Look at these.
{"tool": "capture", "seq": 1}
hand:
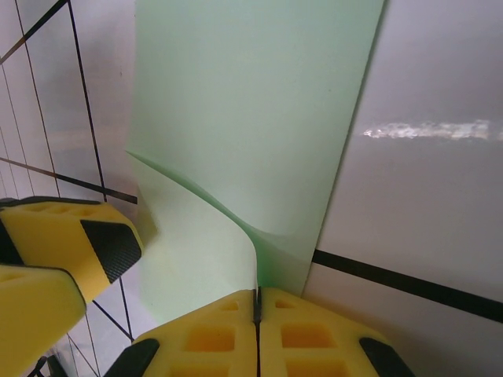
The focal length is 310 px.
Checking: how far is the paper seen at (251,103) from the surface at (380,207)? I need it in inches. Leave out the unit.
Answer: 1.7
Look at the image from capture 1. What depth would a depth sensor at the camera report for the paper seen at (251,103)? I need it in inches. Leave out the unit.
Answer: 3.4
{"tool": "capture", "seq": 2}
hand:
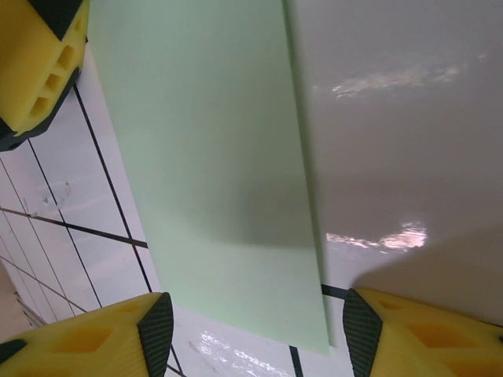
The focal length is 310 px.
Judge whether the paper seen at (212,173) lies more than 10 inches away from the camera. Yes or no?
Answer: no
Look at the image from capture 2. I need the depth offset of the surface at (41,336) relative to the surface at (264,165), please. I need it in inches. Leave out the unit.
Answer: -1.1
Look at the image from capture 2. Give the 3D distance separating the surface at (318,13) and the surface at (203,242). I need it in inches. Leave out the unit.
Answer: 3.7
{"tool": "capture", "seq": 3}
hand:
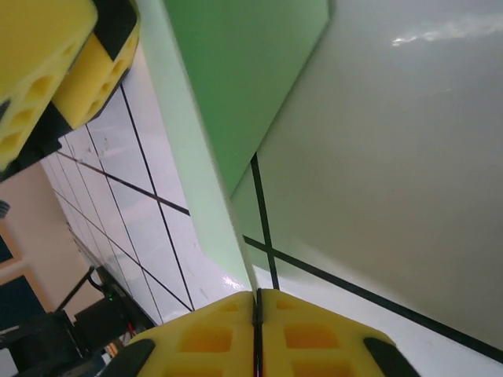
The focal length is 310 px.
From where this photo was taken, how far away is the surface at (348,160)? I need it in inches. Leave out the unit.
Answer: 3.2
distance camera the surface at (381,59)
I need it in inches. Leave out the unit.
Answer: 2.6
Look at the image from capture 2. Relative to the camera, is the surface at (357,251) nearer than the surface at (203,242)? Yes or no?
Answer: yes
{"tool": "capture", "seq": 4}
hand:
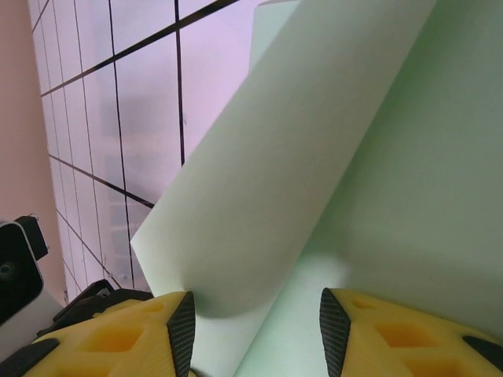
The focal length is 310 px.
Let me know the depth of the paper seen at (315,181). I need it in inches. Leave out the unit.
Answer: 3.4
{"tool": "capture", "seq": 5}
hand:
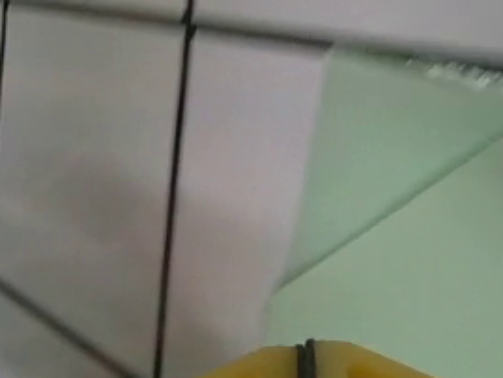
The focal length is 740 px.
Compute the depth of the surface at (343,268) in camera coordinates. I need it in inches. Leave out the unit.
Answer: 6.1
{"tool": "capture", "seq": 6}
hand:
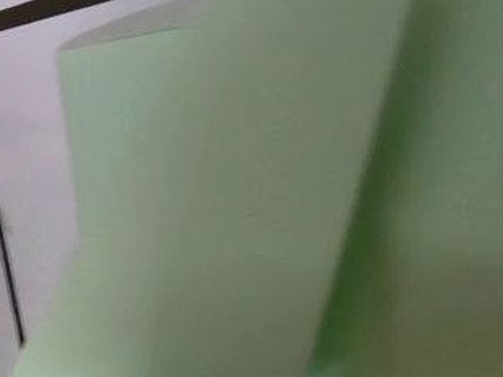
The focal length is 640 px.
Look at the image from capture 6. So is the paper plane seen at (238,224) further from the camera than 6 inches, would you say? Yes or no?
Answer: no
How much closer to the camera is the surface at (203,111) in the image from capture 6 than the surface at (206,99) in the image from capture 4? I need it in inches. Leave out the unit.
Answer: 2.2
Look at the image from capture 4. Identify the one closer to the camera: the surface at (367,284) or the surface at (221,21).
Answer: surface at (367,284)
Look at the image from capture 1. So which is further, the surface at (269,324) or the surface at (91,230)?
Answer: surface at (91,230)
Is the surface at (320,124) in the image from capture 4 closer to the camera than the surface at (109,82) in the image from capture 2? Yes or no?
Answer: yes
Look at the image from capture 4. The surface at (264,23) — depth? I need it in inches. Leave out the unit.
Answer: 4.2
